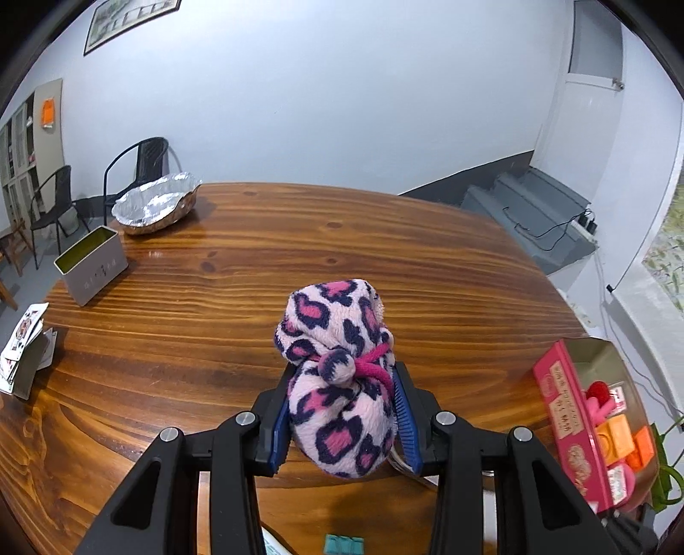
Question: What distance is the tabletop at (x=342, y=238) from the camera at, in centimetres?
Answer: about 41.5 centimetres

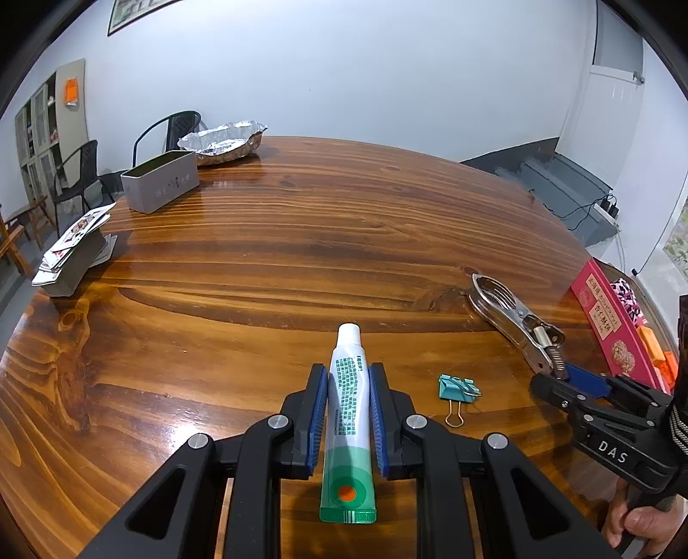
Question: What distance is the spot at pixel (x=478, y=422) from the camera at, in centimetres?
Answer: about 14.9 centimetres

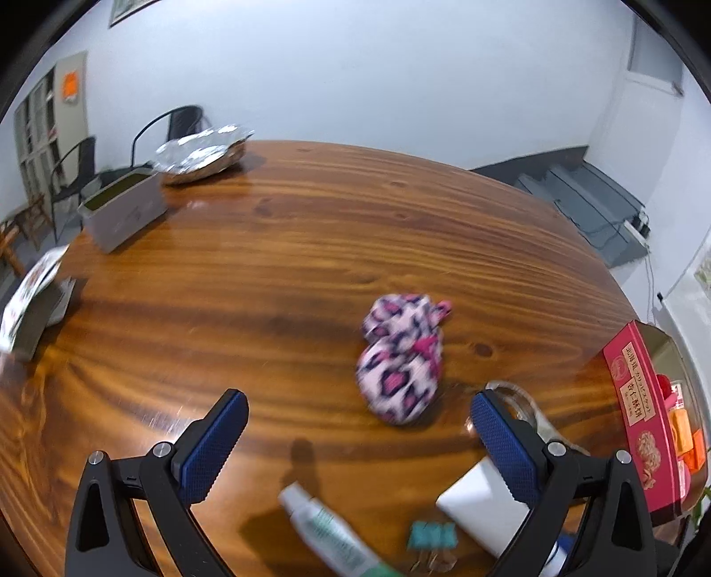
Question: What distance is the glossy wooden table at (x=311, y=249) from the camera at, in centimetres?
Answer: about 26.0 centimetres

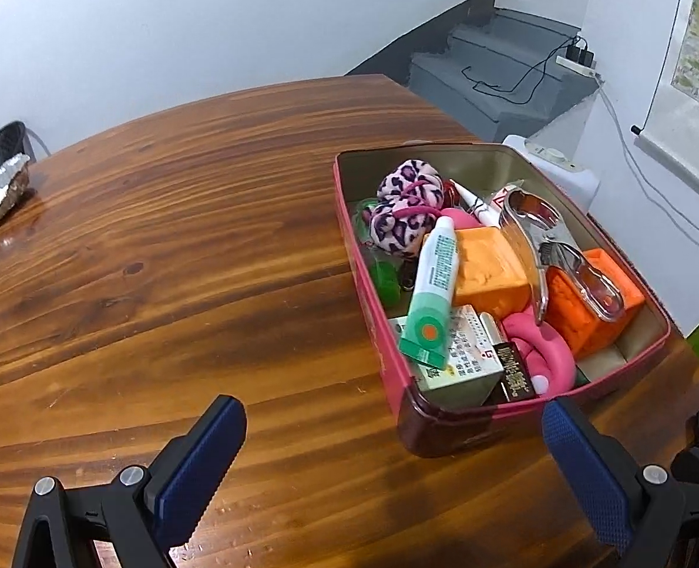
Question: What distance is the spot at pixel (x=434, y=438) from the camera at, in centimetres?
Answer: about 15.5 centimetres

